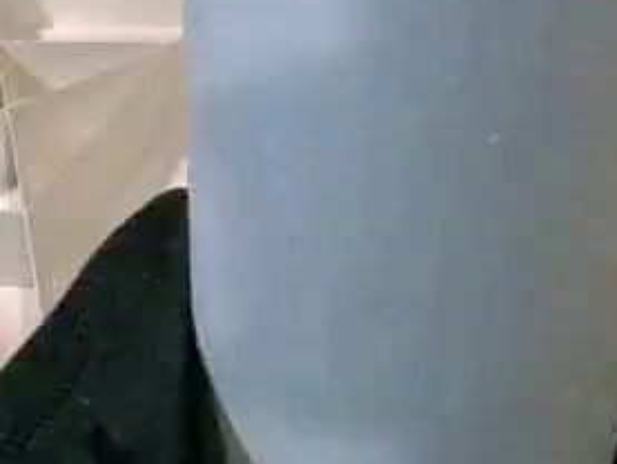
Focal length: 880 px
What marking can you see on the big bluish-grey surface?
It is mostly plain, with a tiny pale speck in the upper right part.

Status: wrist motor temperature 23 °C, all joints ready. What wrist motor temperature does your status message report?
The wrist motor temperature is reported as 23 °C.

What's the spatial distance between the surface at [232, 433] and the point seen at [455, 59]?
3.9 cm

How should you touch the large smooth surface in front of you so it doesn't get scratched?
Gently, with light contact.

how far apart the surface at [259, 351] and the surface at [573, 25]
3.4 cm

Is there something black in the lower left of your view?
Yes, there is.

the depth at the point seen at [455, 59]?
5.4 cm

